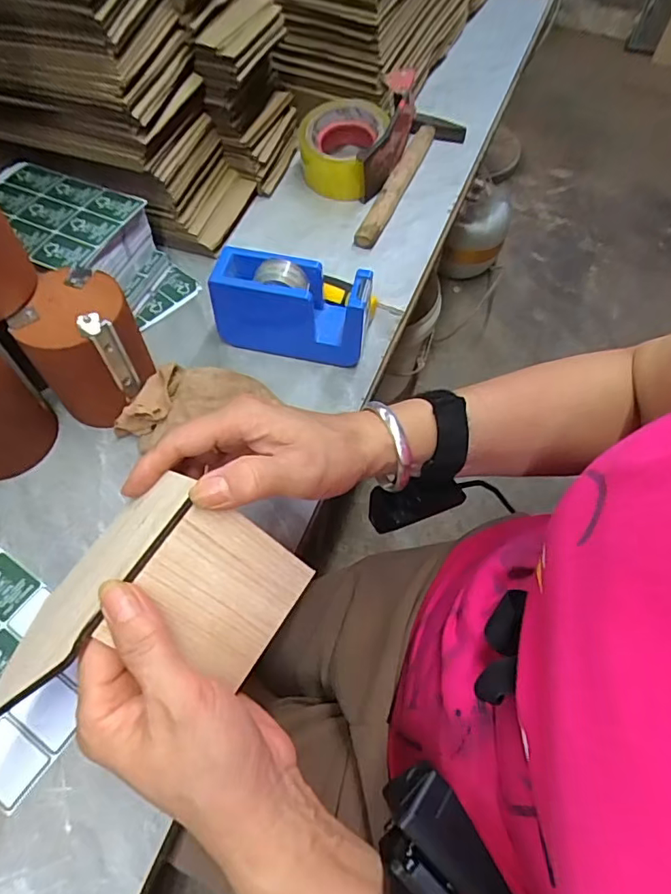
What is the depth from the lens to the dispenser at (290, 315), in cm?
45.6
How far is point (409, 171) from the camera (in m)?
0.581
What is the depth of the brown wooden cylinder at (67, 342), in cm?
40.7
